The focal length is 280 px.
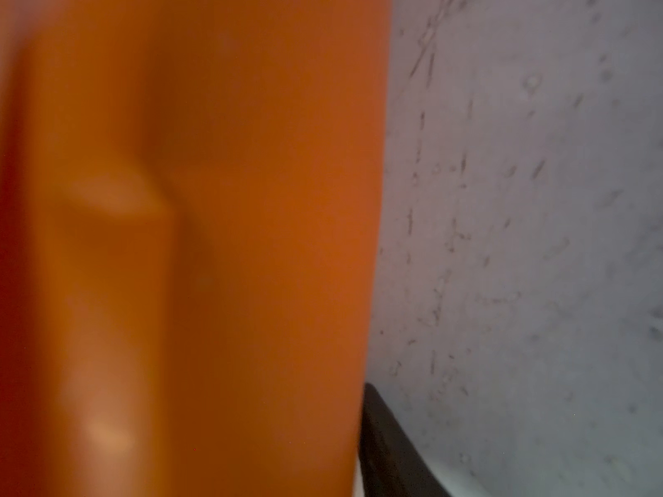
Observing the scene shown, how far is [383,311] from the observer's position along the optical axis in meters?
0.095

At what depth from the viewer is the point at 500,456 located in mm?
90

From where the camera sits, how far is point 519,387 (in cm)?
8.7

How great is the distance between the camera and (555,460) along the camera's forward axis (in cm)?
8.7

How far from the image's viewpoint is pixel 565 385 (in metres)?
0.084

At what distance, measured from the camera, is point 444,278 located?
0.089 meters

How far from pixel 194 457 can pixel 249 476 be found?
2.1cm

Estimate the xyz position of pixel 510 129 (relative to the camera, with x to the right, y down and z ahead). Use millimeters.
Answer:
(48, -30, 80)

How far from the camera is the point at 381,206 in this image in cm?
9.1

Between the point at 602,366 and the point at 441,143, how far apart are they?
6.8 cm

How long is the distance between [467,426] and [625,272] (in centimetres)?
5.7

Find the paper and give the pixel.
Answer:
(253, 258)

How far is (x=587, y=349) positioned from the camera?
0.268 ft

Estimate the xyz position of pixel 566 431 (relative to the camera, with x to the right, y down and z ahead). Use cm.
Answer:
(6.3, 4.6, 8.5)
